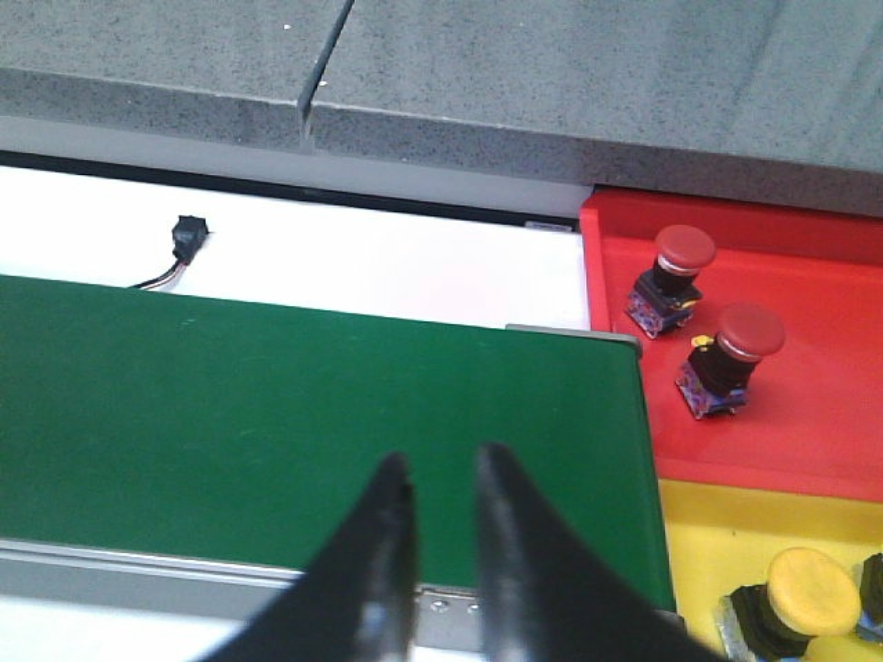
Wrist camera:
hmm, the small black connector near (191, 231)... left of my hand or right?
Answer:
Left.
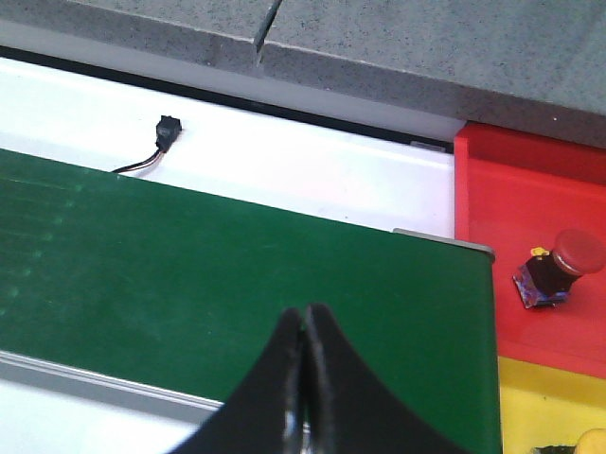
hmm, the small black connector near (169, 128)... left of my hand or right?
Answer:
Left.
